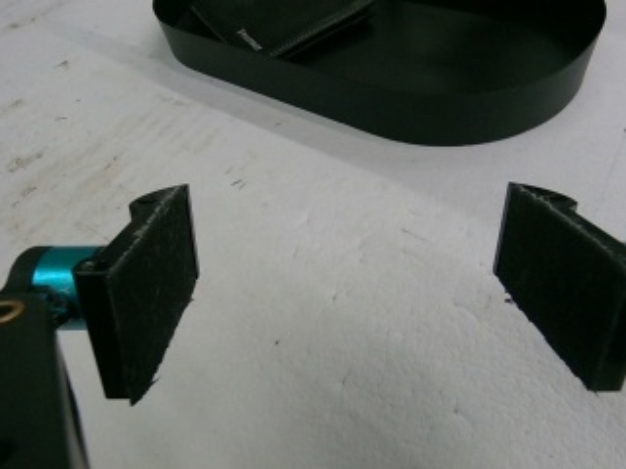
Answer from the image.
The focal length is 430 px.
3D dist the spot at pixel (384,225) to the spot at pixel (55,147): 21.1 centimetres
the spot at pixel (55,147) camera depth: 26.1 centimetres
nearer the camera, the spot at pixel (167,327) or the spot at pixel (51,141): the spot at pixel (167,327)
